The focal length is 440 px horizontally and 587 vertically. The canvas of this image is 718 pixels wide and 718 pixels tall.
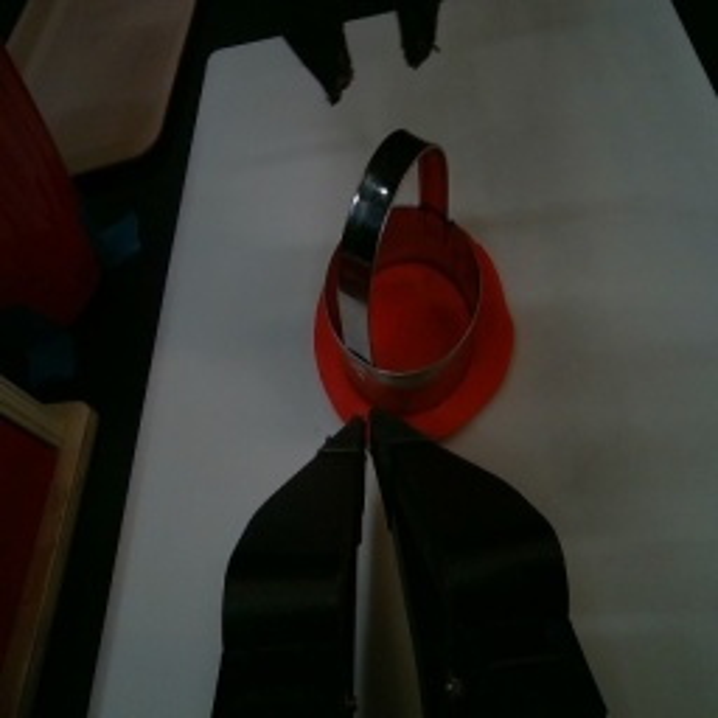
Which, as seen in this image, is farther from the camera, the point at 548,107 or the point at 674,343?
the point at 548,107

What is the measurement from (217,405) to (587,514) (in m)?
0.141

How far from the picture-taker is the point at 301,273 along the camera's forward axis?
0.648 feet

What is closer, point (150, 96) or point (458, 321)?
point (458, 321)

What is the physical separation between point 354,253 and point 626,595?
112 mm

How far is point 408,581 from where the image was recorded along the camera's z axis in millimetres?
112

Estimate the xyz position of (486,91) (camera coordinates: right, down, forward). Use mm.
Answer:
(63, -104, 220)

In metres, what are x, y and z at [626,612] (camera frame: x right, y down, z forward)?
(0.079, 0.056, 0.130)

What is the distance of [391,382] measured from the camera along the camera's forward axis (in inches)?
5.19

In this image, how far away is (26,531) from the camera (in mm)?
162

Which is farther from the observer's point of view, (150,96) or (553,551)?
(150,96)

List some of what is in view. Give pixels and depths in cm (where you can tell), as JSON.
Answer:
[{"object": "dough", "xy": [433, 335], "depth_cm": 14.6}, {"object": "cutter", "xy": [382, 234]}]

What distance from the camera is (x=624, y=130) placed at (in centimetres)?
19.7

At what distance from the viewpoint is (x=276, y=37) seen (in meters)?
0.266

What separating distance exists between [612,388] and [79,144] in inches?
11.89

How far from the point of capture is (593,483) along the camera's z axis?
145 millimetres

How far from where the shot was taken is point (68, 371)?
201mm

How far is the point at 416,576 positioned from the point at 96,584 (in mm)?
125
